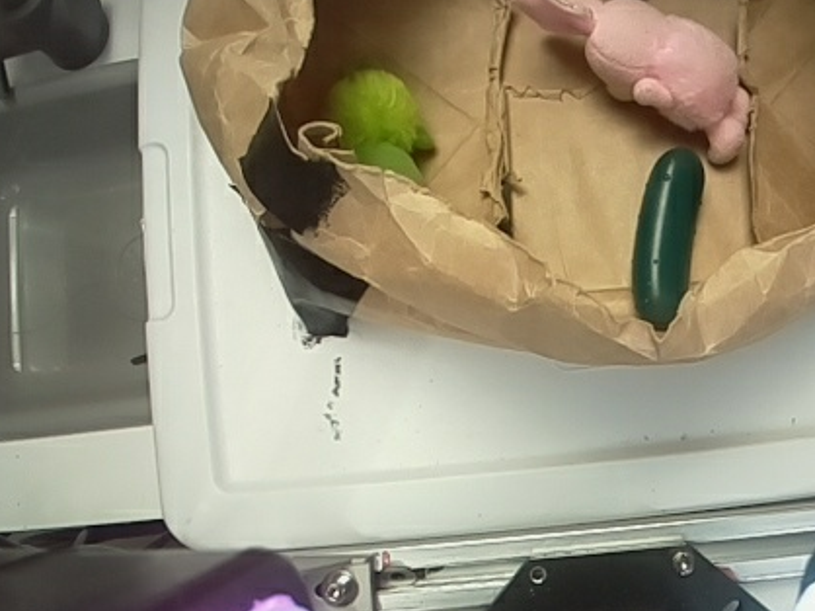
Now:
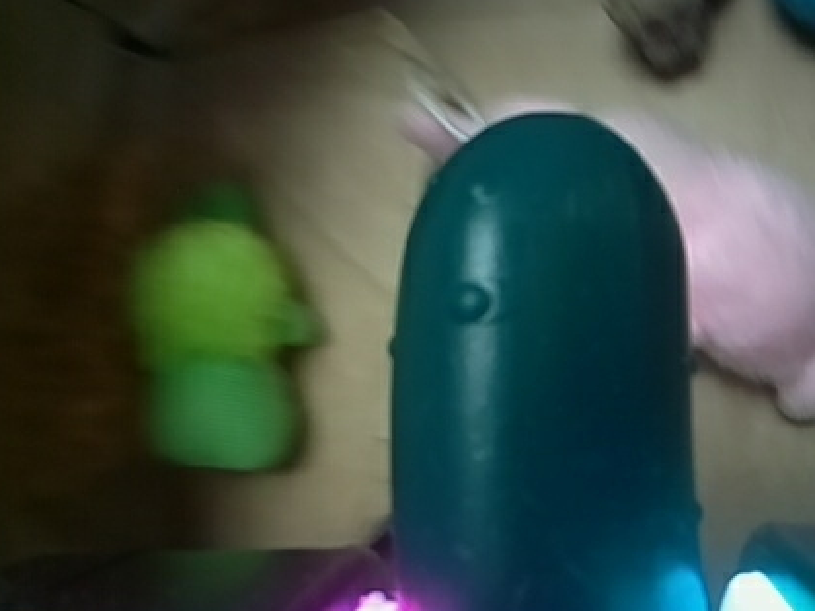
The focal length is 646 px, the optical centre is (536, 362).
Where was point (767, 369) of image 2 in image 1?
[704, 118]
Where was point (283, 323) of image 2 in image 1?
[422, 130]
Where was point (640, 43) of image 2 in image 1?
out of view
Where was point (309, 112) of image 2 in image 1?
[421, 21]
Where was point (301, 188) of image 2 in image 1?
[418, 64]
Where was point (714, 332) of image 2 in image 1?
[677, 93]
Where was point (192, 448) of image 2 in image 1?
hidden
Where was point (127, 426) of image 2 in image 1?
hidden
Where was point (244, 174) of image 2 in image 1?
[379, 58]
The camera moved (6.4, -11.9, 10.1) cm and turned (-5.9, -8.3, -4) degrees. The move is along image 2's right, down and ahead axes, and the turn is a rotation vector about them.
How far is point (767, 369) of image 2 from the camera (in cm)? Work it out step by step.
In image 1: (704, 118)
Lens distortion: small
With the camera's turn undone = (704, 118) rotated by (5.9, 8.3, 4) degrees = (841, 40)
Shift in y = 40 - 369 = -329 px
Pixels from centre = 40 - 362 = -322 px
Depth = (focal length * move down - pixels from centre * move ahead) / shift = (646 * (-11.9) - (-322) * 10.1) / (-329) = (-7687.4 - (-3252.2)) / (-329) = -4435.2 / (-329) = 13.5 cm
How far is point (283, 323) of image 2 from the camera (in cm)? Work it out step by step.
In image 1: (422, 130)
Lens distortion: small
With the camera's turn undone = (422, 130) rotated by (5.9, 8.3, 4) degrees = (533, 51)
Shift in y = 51 - 323 = -272 px
Pixels from centre = 51 - 362 = -311 px
Depth = (focal length * move down - pixels from centre * move ahead) / shift = (646 * (-11.9) - (-311) * 10.1) / (-272) = (-7687.4 - (-3141.1)) / (-272) = -4546.3 / (-272) = 16.7 cm
